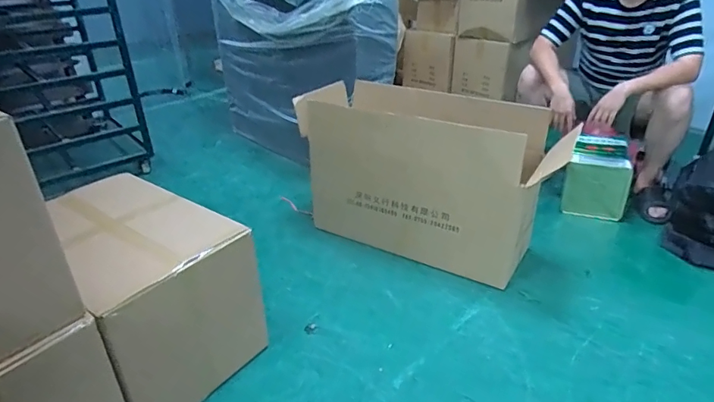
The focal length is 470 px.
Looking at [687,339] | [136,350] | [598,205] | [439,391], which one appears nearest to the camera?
[136,350]

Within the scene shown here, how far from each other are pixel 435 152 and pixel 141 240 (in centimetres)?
90.4

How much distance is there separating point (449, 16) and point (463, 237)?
1.611 m

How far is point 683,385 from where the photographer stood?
119.7 centimetres

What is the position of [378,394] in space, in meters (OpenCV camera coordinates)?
(0.055, 0.489, 1.199)

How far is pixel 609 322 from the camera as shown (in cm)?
139.6

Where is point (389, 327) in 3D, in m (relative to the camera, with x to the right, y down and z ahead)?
(0.099, 0.380, 1.422)

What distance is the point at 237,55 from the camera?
2204 mm

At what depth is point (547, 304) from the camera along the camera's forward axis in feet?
4.825

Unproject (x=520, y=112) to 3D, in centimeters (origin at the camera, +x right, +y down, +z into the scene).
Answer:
(54.1, -29.2, 156.6)

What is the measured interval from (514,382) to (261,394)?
65.3cm

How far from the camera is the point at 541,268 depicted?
163.3 cm

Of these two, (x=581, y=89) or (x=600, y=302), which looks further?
(x=581, y=89)

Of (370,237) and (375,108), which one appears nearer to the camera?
(370,237)

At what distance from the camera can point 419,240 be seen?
1608 mm

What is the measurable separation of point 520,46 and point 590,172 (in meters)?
0.873

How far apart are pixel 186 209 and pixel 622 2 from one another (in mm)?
1769

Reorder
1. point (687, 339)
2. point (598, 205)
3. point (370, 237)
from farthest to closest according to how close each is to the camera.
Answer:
point (598, 205)
point (370, 237)
point (687, 339)

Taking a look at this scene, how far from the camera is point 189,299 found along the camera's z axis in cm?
106.0

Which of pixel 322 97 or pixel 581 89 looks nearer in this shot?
pixel 322 97

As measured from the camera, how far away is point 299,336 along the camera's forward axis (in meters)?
1.349

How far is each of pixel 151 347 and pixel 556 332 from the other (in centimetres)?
108.5

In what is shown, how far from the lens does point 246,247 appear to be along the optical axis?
3.759 feet
